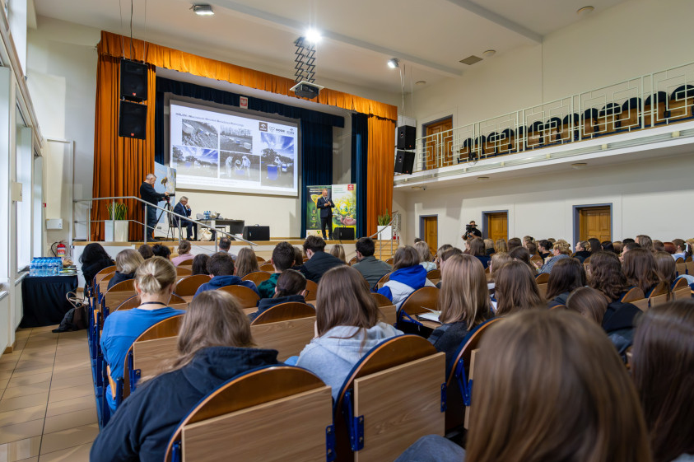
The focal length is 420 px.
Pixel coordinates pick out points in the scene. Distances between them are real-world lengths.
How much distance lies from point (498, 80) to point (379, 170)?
4.10 meters

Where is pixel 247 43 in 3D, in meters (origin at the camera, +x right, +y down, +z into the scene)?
(-2.33, -4.44, 10.14)

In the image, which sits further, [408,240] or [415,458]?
[408,240]

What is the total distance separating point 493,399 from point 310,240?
389 centimetres

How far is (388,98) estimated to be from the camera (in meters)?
13.5

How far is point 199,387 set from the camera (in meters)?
1.21

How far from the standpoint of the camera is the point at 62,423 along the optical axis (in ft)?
9.19

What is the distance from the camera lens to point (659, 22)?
312 inches

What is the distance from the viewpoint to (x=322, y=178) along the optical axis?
43.5 feet

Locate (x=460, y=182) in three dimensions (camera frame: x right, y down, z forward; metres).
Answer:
(3.10, -1.32, 11.28)

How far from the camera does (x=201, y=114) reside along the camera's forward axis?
10947 mm

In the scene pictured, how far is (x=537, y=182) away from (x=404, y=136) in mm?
3747

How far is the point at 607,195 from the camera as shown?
28.0 ft

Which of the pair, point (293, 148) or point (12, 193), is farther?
point (293, 148)

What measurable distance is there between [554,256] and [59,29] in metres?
10.2

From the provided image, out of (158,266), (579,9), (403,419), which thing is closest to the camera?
(403,419)

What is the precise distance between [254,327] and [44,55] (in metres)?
9.40

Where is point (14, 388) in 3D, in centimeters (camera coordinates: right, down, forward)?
(-253, 120, 342)

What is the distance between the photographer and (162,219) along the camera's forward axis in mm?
9296

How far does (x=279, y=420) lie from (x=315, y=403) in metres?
0.13

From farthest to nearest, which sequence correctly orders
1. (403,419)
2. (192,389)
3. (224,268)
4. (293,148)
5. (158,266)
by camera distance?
(293,148) > (224,268) > (158,266) > (403,419) > (192,389)

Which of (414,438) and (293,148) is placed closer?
(414,438)

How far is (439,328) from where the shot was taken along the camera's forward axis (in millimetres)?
2118
